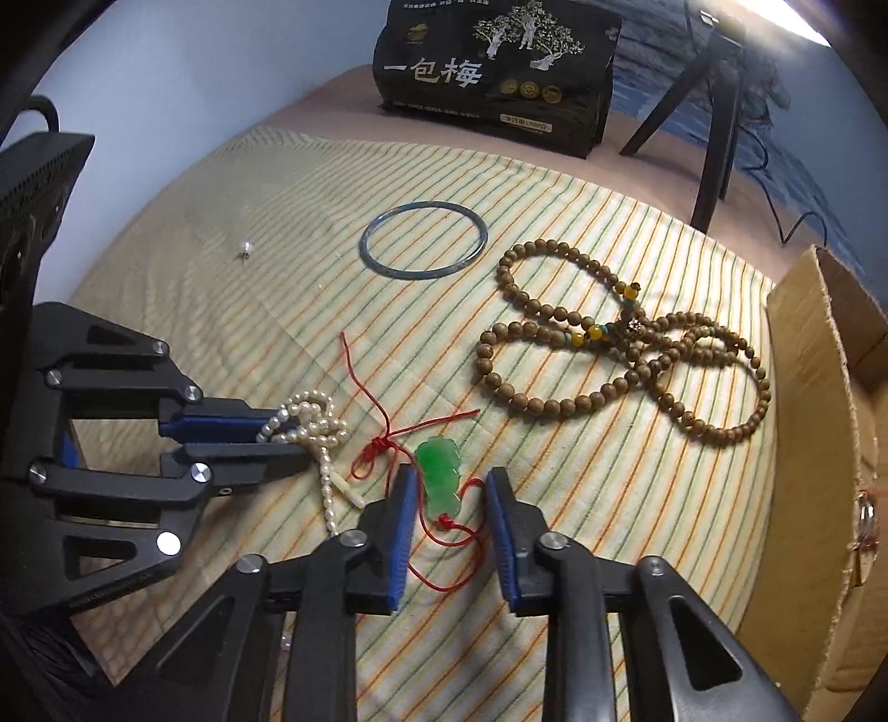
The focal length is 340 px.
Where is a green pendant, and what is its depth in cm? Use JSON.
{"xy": [436, 455], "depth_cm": 12.4}
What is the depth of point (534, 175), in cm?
20.5
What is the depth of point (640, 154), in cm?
24.6
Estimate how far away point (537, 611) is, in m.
0.065
